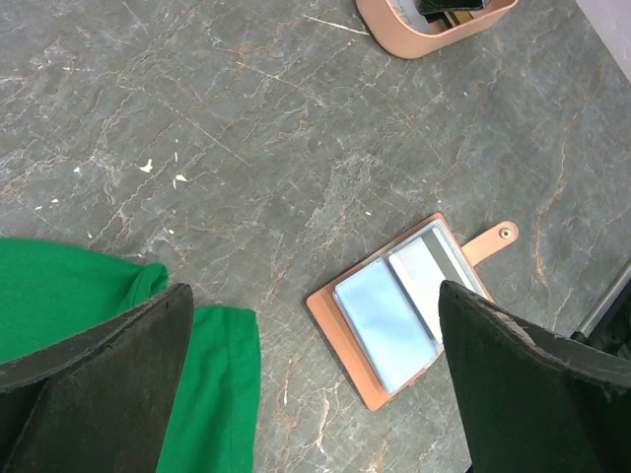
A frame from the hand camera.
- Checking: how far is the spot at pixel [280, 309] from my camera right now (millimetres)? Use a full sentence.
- Along the camera's viewing axis, the spot at pixel [280, 309] is 328 mm out.
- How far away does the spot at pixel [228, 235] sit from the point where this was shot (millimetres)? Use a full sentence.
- The spot at pixel [228, 235] is at a depth of 327 mm.
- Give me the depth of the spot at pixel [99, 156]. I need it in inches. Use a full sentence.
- Relative to the camera, the spot at pixel [99, 156] sits at a depth of 12.0 in.
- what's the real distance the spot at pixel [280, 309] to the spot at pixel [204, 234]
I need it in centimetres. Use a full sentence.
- The distance separating the spot at pixel [280, 309] and the spot at pixel [204, 234] is roughly 8.1 cm.
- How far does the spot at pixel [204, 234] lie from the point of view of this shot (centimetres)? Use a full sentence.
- The spot at pixel [204, 234] is at a depth of 32.1 cm.
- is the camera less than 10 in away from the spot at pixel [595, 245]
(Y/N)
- N.
